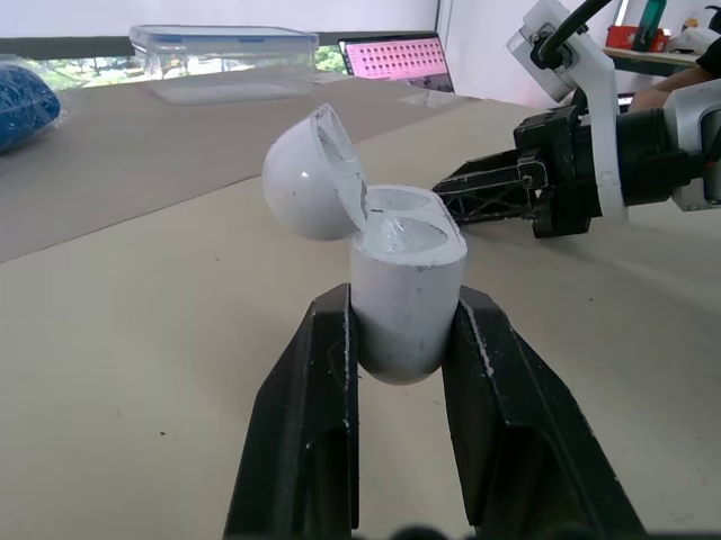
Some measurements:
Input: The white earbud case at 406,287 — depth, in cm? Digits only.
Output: 7.2
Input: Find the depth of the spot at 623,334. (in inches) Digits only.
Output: 7.2
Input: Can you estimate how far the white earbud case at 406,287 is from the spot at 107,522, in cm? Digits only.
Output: 9.6
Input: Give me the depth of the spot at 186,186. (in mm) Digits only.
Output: 290
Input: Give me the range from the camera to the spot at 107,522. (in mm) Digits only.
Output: 106
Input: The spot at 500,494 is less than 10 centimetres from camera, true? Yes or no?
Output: Yes.
